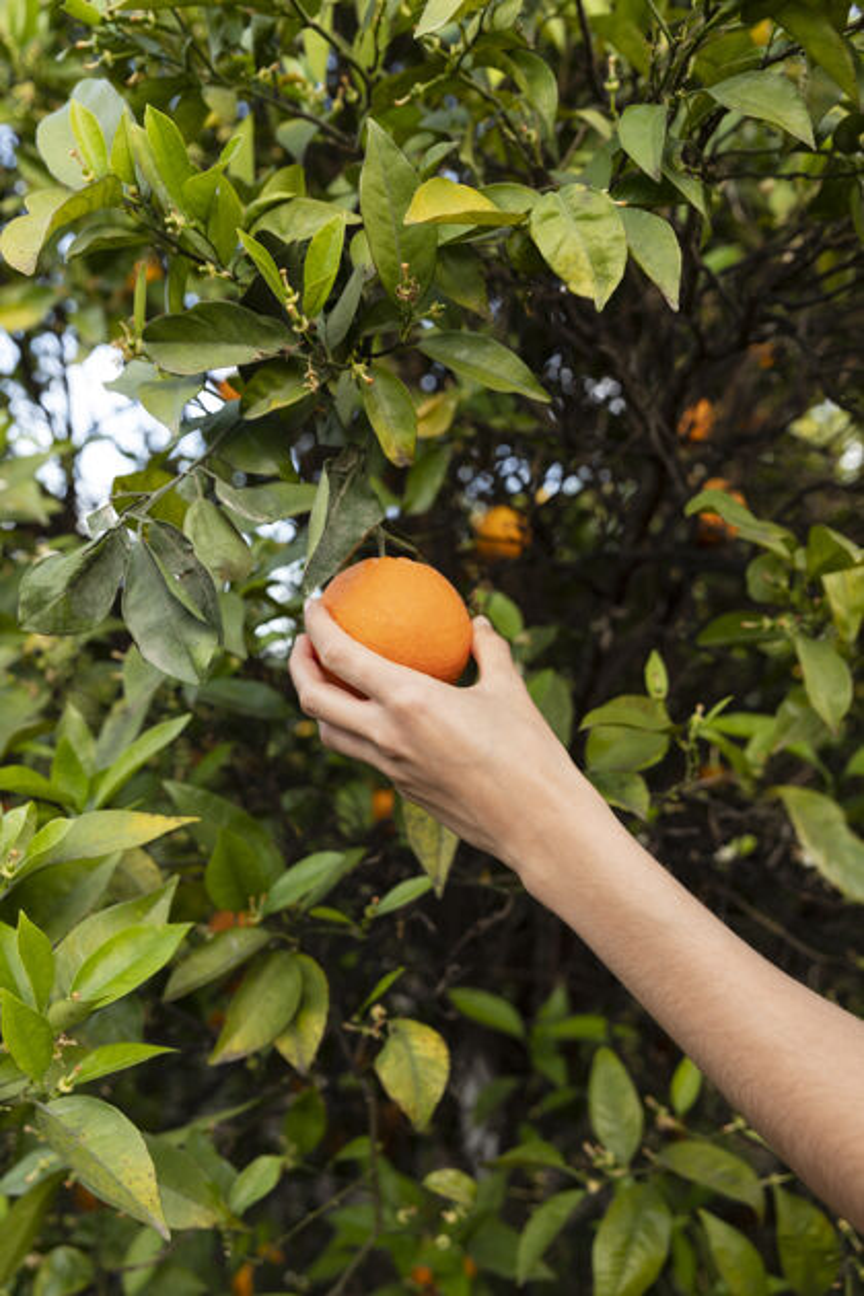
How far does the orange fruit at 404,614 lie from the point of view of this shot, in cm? about 69.8 cm
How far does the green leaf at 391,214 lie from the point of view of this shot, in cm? about 69.1 cm
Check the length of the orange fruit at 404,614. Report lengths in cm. about 7.3 cm
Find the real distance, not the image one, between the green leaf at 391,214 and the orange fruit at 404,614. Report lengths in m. about 0.183 m
